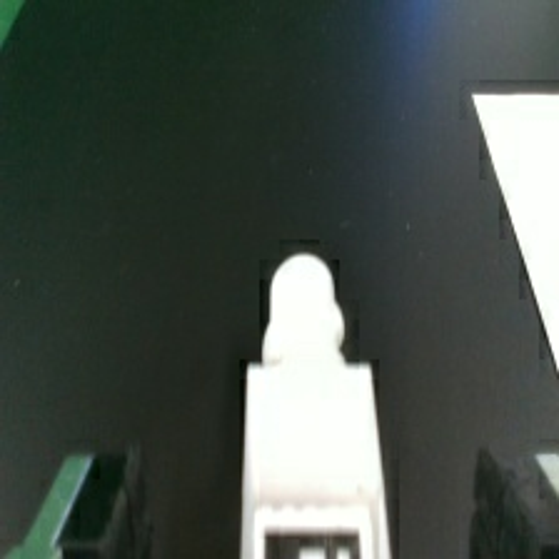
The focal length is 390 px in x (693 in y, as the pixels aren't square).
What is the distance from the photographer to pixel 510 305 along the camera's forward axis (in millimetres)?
143

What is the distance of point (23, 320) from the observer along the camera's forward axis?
0.460ft

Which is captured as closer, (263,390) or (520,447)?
(263,390)

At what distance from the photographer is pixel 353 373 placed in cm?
9.6

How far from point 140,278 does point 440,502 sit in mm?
111

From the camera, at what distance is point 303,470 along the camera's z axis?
86 mm

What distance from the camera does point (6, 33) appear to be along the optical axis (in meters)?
0.21

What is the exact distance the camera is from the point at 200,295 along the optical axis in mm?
145

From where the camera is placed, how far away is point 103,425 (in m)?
0.12

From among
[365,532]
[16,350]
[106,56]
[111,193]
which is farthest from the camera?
[106,56]

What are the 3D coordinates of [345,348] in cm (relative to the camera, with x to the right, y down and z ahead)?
(2.1, 1.4, 13.6)

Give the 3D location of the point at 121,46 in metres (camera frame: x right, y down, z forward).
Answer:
(-0.086, -0.068, 0.209)

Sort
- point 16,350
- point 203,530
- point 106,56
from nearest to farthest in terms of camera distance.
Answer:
point 203,530, point 16,350, point 106,56

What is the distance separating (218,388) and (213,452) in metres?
0.01

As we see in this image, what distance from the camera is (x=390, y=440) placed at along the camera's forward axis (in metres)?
0.12

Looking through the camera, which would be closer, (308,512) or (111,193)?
(308,512)

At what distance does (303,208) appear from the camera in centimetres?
16.2

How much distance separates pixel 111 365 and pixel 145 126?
0.07 m

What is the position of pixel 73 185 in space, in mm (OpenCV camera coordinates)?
(-88, -21, 167)

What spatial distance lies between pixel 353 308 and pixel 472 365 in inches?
1.62

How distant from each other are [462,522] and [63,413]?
123mm

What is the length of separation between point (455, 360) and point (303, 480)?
73mm

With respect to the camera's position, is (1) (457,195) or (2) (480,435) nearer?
(2) (480,435)
